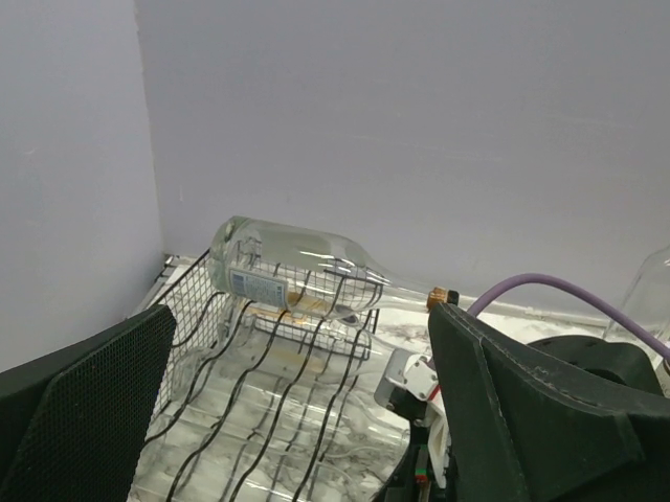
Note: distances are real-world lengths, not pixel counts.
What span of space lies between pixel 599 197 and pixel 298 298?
0.45m

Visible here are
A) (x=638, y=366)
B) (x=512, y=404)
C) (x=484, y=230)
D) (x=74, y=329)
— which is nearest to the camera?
(x=512, y=404)

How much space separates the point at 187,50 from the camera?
1.967 ft

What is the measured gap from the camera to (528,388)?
8.3 cm

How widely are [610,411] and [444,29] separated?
1.886 feet

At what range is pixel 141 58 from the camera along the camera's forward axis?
0.61m

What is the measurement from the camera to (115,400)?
0.10 metres

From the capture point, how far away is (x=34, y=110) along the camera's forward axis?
1.396 feet

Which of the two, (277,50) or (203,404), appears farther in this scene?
(277,50)

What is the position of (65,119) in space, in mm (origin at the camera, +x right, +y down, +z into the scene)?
(-287, -140, 471)

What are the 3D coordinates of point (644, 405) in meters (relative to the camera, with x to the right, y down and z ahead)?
(0.046, 0.023, 0.067)

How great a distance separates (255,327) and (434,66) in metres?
0.41

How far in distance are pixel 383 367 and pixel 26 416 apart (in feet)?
1.76

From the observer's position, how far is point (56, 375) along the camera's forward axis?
0.08m

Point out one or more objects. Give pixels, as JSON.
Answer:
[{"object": "labelled clear bottle", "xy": [293, 261]}]

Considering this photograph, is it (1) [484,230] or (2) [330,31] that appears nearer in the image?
(2) [330,31]

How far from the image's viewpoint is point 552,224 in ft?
2.19

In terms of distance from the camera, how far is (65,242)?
1.641 feet
